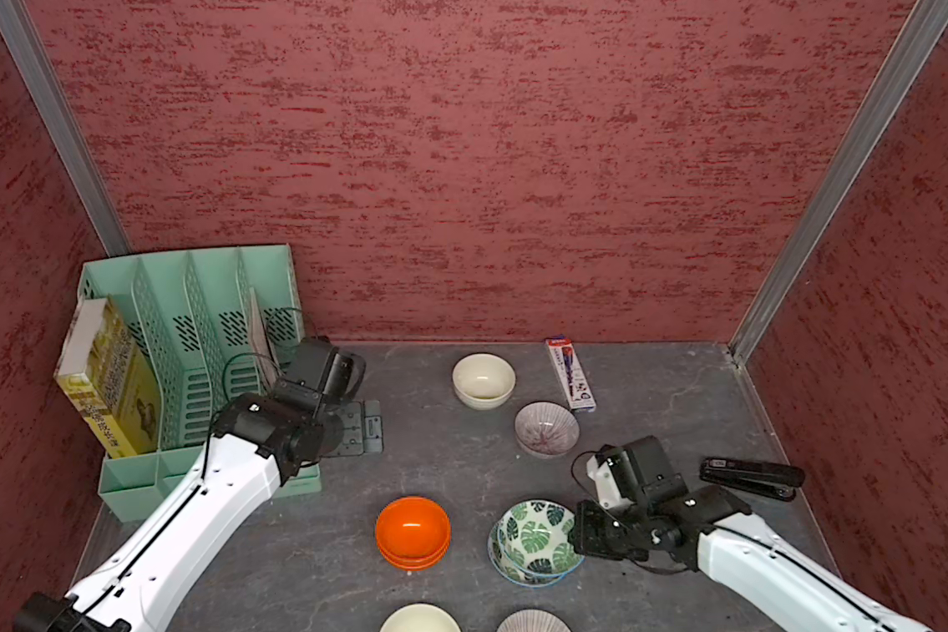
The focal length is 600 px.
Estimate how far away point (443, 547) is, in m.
0.882
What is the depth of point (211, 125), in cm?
91.9
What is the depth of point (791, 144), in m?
0.946
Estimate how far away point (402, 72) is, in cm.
85.1
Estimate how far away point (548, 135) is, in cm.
92.5
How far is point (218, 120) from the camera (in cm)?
91.1
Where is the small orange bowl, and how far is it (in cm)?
(412, 532), 95.4 cm
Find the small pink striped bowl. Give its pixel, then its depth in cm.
(542, 429), 108.4 cm
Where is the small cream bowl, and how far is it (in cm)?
(482, 380), 112.9 cm
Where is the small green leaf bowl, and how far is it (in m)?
(531, 544), 0.879 m
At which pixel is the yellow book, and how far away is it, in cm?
(103, 368), 86.9 cm
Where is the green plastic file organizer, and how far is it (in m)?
(211, 327), 1.092 m
